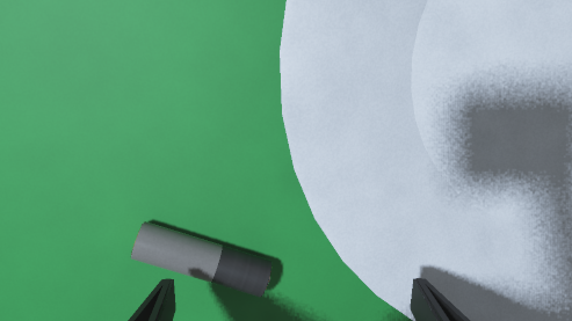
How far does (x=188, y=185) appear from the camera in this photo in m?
0.173

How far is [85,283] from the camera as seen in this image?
17.9 centimetres

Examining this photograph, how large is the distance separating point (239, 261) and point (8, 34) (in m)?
0.110

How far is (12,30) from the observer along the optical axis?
15.4 cm

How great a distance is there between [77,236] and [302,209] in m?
0.086

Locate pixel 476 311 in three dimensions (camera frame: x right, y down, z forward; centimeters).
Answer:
(7.2, 5.7, 17.8)

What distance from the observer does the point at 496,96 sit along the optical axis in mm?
170

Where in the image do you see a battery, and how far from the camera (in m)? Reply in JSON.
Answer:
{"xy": [202, 260], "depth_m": 0.166}

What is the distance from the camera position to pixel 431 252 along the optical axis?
174 millimetres

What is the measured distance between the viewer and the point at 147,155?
0.168 metres

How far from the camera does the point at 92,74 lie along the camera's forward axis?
6.29 inches

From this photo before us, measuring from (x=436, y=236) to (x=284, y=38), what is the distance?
0.092 meters

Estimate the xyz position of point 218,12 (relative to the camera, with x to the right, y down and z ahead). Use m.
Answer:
(-0.023, -0.050, 0.158)

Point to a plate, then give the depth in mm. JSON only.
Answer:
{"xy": [477, 138], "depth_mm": 173}

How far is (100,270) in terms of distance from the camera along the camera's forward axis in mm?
178
